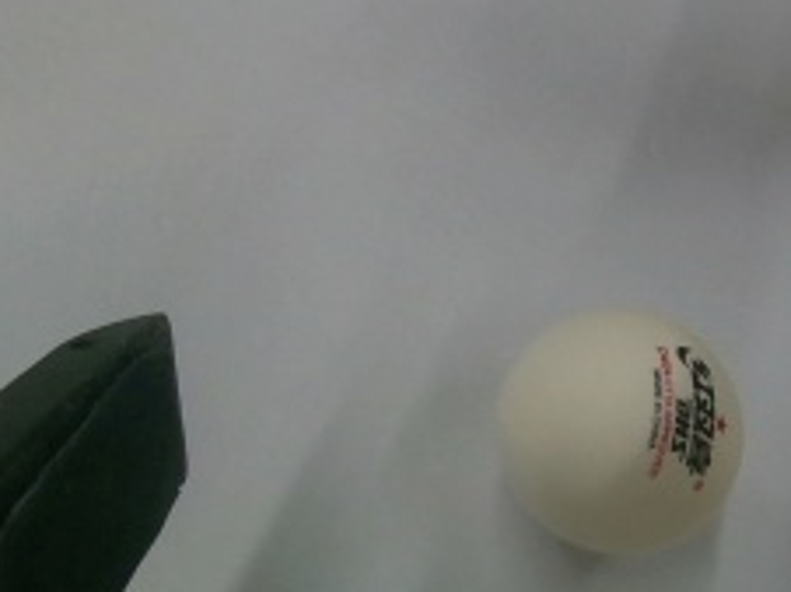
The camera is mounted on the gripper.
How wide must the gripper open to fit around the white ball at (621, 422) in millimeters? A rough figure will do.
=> 36 millimetres
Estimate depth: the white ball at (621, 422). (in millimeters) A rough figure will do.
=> 110 millimetres
